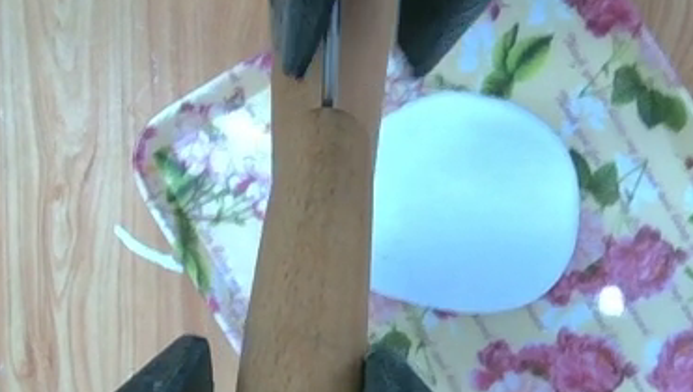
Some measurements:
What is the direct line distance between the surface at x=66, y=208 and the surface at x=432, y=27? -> 22.3 centimetres
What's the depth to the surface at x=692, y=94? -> 35.8 centimetres
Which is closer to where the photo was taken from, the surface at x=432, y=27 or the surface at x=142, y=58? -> the surface at x=432, y=27
